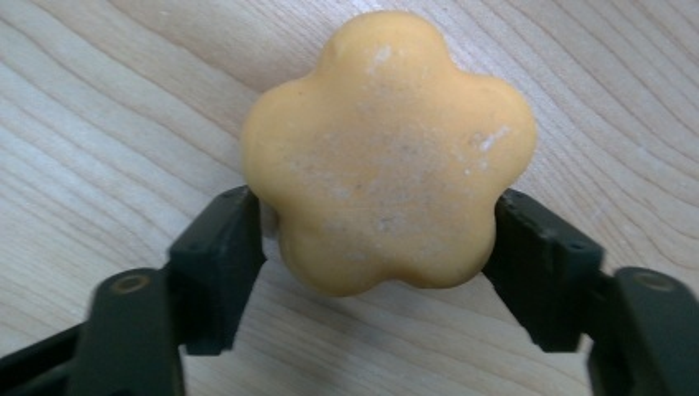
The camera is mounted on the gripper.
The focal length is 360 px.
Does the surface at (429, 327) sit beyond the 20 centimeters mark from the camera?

no

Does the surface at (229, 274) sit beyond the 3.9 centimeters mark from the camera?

yes

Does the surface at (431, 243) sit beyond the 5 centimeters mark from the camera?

yes

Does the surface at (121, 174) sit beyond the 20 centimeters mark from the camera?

no

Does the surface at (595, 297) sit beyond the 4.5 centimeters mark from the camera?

yes

